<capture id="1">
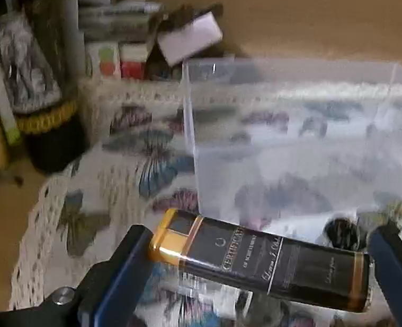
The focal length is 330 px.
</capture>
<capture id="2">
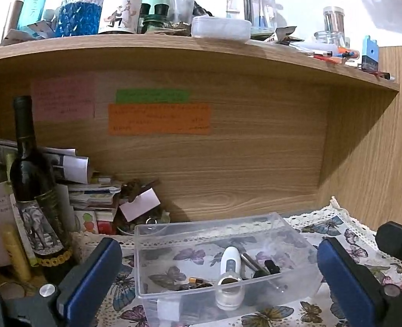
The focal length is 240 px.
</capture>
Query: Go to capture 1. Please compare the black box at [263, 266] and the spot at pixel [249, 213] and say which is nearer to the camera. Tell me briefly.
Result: I'd say the black box at [263, 266].
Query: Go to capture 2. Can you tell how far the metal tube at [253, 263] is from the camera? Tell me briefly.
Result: Maybe 382 mm.
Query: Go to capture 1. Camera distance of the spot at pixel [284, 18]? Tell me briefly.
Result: It's 419 mm away.
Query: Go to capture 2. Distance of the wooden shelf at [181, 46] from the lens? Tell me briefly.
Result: 236 mm from the camera.
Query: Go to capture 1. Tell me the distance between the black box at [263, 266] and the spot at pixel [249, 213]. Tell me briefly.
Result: The distance is about 134 mm.
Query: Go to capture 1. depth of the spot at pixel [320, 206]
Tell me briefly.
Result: Depth: 237 mm.
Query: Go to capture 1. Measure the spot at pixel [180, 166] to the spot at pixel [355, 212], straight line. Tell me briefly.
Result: Roughly 156 mm in a straight line.
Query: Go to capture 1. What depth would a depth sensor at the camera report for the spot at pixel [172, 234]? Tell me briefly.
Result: The depth is 113 mm.
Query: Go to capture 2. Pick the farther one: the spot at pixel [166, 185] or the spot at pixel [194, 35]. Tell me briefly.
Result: That's the spot at pixel [166, 185].
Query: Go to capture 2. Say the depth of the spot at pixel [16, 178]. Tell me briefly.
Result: The camera is 245 mm from the spot at pixel [16, 178].
